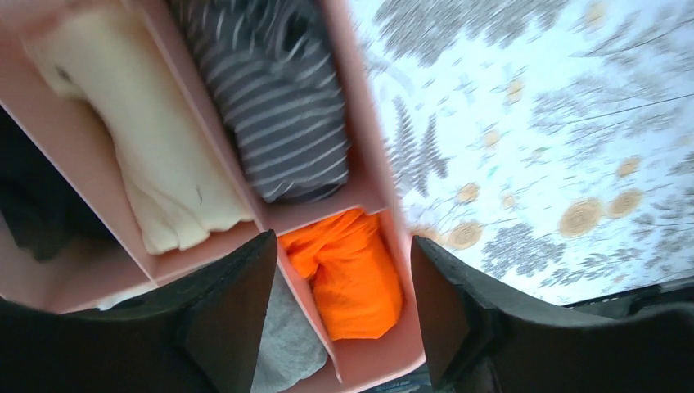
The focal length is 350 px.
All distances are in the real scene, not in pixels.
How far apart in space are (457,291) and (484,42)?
0.598 feet

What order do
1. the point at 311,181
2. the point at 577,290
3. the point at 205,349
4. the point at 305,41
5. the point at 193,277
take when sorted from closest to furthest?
the point at 205,349, the point at 193,277, the point at 305,41, the point at 311,181, the point at 577,290

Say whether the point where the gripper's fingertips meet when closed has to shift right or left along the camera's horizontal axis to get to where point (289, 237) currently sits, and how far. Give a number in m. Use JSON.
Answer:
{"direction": "left", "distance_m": 0.028}

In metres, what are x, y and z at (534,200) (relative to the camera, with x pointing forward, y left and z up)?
(0.280, -0.148, 0.000)

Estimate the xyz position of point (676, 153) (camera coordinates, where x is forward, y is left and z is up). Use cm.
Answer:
(28.5, -26.8, 3.8)

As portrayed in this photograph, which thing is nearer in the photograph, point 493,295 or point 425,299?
point 493,295

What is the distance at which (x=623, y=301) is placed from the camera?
0.372 m

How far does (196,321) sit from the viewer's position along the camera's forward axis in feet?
0.211

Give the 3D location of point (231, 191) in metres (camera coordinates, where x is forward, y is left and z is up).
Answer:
(0.158, 0.053, 0.004)

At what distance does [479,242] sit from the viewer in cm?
29.1

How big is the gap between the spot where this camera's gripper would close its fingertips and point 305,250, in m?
0.040

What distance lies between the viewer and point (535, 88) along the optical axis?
0.233m

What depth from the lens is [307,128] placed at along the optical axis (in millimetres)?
147

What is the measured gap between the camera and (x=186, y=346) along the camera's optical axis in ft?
0.195

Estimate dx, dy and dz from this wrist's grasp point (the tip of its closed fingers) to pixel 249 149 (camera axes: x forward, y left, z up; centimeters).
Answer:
(0.2, 4.1, 4.1)

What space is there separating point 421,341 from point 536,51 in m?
0.196

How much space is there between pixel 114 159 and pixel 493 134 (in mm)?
225

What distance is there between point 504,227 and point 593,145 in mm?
89

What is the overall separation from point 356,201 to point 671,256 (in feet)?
1.230

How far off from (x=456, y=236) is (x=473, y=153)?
0.233 feet

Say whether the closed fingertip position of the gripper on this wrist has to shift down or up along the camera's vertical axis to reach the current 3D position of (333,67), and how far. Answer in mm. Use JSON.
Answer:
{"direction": "up", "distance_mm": 69}

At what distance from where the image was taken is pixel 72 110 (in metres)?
0.147

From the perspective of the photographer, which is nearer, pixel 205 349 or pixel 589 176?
pixel 205 349

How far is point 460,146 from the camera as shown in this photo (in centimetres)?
24.4

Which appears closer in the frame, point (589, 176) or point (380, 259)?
point (380, 259)

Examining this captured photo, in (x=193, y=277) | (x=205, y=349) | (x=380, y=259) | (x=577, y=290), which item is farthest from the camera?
(x=577, y=290)

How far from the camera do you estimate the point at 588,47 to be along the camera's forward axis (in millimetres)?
225
